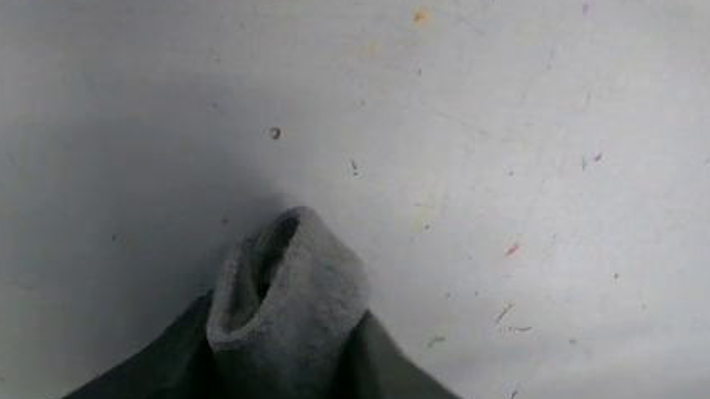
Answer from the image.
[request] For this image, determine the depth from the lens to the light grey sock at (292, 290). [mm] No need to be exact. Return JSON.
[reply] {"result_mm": 125}
